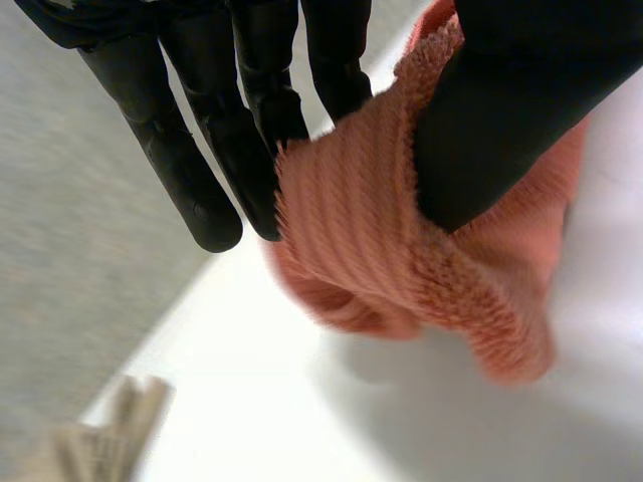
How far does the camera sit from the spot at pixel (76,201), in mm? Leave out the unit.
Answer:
563
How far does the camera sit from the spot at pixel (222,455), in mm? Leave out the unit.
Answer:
250
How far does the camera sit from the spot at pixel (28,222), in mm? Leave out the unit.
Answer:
537
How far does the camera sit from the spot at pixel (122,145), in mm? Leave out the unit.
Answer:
586
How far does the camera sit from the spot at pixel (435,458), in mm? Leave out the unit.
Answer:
155
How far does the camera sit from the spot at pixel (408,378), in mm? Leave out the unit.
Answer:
189
